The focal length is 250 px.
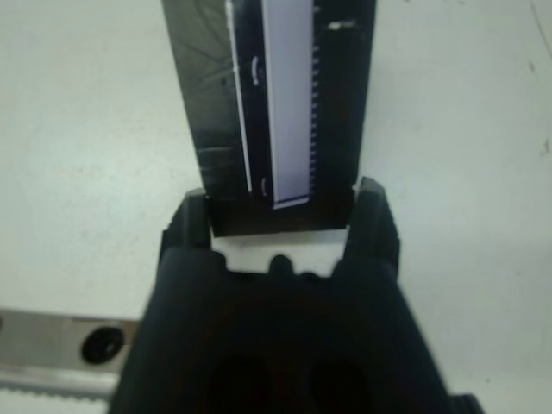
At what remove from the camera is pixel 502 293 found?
0.424 feet

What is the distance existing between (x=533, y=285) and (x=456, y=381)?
6.7 cm

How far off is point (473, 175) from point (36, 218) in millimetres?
219

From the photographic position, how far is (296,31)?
68mm

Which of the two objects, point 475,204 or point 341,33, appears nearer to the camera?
point 341,33

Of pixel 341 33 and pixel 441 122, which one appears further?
pixel 441 122

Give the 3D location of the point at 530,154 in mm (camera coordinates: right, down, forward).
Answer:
(154, -30, 140)

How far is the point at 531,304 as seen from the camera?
130mm

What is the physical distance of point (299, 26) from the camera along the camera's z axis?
68 mm

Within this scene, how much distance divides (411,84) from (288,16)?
10.6cm

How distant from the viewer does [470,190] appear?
0.441ft

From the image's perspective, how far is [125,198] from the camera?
119 millimetres

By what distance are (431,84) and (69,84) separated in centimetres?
18.9

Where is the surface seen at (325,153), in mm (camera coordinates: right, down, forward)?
(22, -18, 86)

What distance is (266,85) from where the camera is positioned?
74 mm

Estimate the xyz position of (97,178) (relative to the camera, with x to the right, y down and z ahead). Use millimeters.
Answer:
(-76, -14, 119)

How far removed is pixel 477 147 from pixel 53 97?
0.723 feet

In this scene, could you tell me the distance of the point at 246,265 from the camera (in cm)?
12.0

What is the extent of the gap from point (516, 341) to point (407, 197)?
0.310 ft

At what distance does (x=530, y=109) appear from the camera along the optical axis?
144 mm

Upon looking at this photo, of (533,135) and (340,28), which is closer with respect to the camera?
(340,28)
